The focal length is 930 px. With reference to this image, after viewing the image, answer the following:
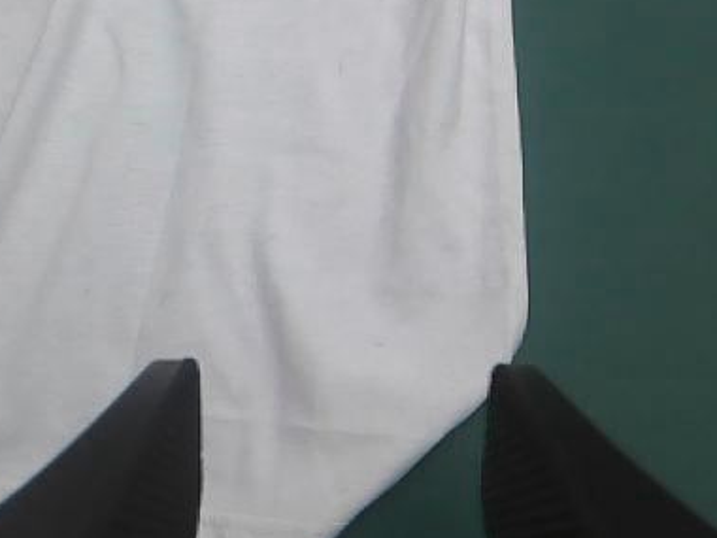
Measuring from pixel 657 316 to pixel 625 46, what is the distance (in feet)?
0.387

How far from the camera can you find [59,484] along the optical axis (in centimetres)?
8.9

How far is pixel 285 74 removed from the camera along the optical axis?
0.409 meters

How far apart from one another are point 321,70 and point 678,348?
0.617 ft

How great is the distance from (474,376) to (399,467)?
4.6 centimetres

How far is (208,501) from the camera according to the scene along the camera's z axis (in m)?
0.373

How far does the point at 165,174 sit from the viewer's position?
1.317 ft

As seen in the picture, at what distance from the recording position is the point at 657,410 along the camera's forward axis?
0.374 metres

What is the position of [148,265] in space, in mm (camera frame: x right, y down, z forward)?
(-88, -2, 390)

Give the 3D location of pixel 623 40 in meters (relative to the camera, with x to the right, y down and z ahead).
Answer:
(0.116, -0.100, 0.405)

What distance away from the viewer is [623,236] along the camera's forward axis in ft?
1.272

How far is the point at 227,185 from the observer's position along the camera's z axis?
15.73 inches

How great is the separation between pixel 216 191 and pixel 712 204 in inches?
8.16

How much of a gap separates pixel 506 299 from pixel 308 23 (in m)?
0.151

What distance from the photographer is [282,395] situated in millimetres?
381

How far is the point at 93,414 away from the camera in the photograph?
378 mm

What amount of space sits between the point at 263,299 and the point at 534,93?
0.147m

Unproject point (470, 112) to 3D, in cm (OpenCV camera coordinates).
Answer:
(4.9, -6.8, 40.2)
